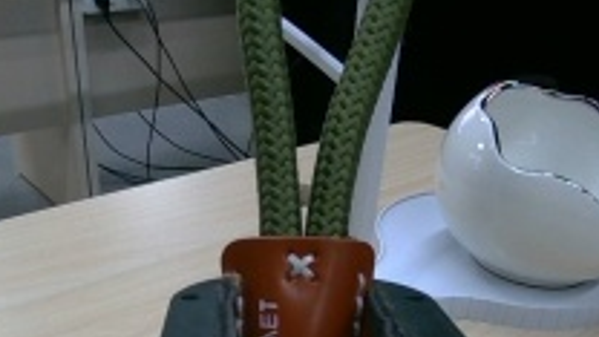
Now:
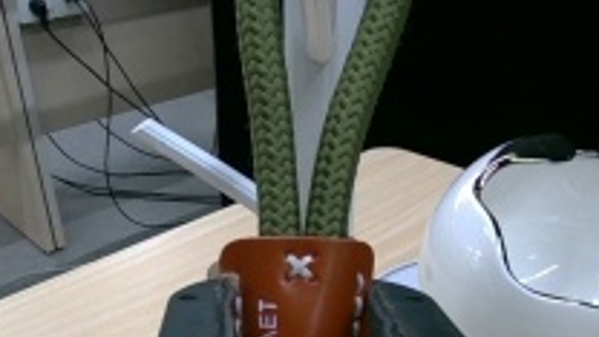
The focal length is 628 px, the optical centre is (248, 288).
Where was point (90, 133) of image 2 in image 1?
[133, 128]
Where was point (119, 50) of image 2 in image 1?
[173, 45]
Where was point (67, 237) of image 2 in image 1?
hidden
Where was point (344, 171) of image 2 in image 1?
on the gripper
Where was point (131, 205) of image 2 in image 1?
hidden
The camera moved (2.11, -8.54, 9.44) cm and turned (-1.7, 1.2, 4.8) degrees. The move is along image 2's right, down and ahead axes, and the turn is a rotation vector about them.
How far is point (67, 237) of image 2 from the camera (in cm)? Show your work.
Same point in image 1: hidden, so can't triangulate
Depth ≈ 177.2 cm
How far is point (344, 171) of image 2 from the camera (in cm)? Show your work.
Same point in image 1: it moves with the camera, so can't triangulate
Depth ≈ 10.1 cm
